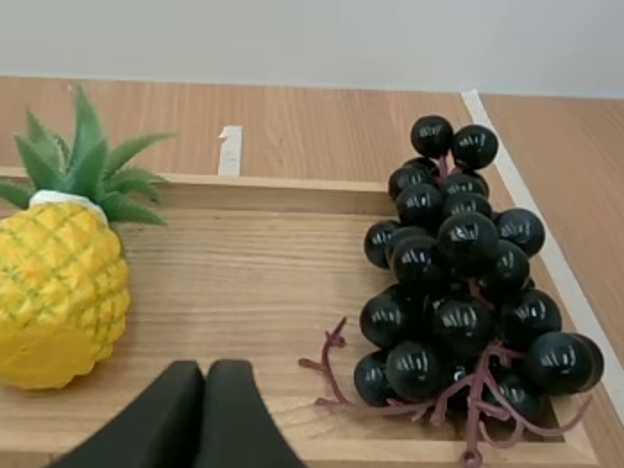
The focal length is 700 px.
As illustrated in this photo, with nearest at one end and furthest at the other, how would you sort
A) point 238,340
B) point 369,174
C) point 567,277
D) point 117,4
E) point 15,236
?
point 15,236 → point 238,340 → point 567,277 → point 369,174 → point 117,4

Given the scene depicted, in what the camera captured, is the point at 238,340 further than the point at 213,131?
No

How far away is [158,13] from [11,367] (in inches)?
11.19

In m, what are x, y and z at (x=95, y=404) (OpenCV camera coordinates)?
(-0.078, 0.061, 0.249)

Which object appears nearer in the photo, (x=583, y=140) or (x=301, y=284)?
(x=301, y=284)

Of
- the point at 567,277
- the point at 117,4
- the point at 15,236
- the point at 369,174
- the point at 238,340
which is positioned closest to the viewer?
the point at 15,236

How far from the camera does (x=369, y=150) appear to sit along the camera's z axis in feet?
1.370

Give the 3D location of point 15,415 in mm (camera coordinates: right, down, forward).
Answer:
(-105, 64, 243)

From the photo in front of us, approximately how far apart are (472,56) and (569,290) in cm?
20.4

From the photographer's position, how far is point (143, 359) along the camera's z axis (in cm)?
26.7

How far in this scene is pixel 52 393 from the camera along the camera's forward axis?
25.1cm

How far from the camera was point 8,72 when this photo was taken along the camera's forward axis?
18.12 inches

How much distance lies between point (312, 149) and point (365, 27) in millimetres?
101

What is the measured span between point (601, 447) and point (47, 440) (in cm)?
19.7

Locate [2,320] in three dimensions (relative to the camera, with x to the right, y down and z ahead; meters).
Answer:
(-0.098, 0.027, 0.217)

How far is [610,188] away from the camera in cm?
40.4

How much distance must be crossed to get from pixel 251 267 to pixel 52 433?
0.388 ft

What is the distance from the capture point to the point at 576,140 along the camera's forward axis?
44.5 centimetres

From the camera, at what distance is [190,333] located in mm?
280

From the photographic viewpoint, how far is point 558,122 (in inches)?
18.24

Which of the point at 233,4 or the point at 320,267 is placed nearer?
the point at 320,267

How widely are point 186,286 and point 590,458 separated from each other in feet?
0.553

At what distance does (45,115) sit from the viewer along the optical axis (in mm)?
424
